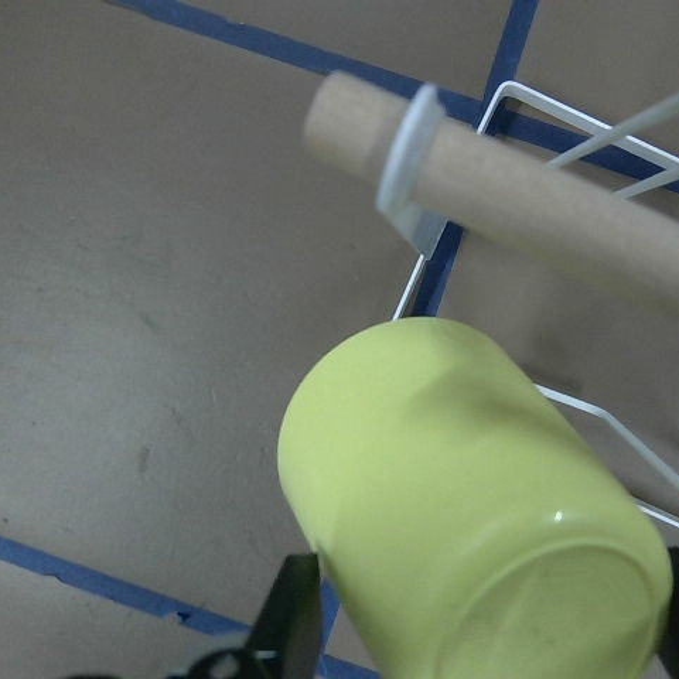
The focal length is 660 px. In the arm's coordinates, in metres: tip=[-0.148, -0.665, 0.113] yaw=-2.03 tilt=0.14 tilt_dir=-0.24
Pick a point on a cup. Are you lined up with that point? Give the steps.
Cup: pixel (457, 495)
Spot straight below the gripper: (479, 576)
Gap right in the image ≈ -0.005 m
Gap up in the image ≈ 0.029 m
Image right, in the arm's axes = (cos(yaw), sin(yaw)) = (cos(-2.03), sin(-2.03)) = (-0.443, -0.896)
Image up, in the arm's axes = (-sin(yaw), cos(yaw)) = (0.896, -0.443)
Move = gap right · image right + gap up · image up = -0.005 · (-0.443, -0.896) + 0.029 · (0.896, -0.443) = (0.028, -0.008) m
New position = tip + move = (-0.148, -0.665) + (0.028, -0.008) = (-0.120, -0.673) m
Length of the move = √(0.028² + (-0.008)²) = 0.029 m
Lined up (within 0.02 m)? 0.029 ≥ 0.02, so no
